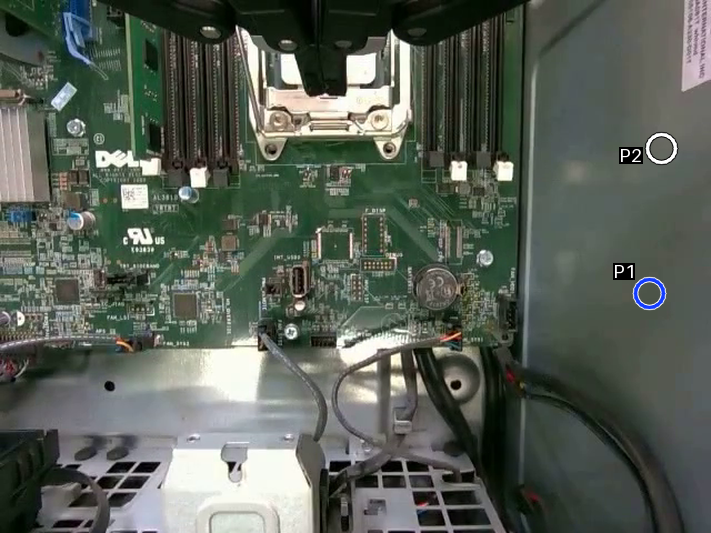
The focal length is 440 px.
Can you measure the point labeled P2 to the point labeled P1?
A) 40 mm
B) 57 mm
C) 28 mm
A

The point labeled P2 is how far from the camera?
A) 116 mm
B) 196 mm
A

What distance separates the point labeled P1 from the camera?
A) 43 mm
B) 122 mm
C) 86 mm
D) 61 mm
B

